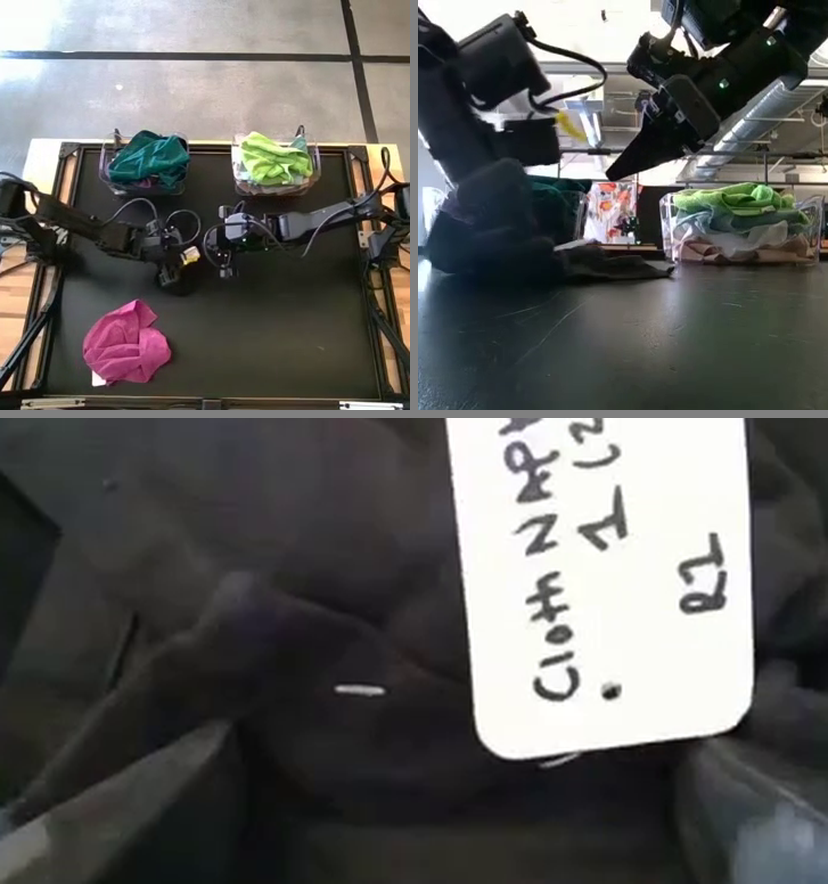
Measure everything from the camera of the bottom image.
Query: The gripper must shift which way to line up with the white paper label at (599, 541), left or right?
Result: right
